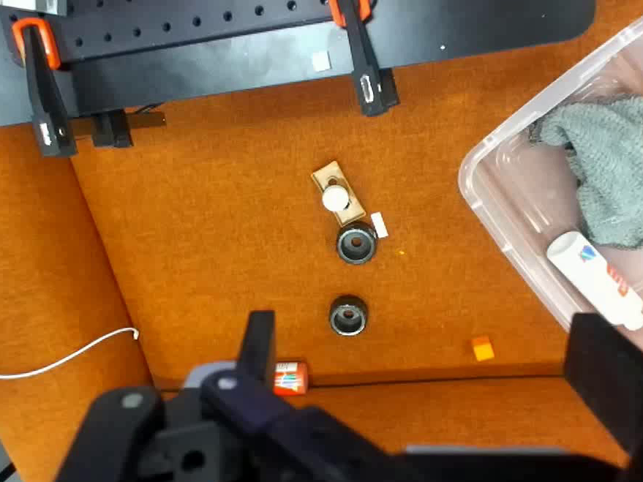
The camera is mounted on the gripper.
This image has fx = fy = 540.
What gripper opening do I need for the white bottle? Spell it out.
five centimetres
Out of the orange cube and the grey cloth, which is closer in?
the grey cloth
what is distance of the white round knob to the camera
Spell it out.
seventy-four centimetres
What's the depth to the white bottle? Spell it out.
seventy-two centimetres
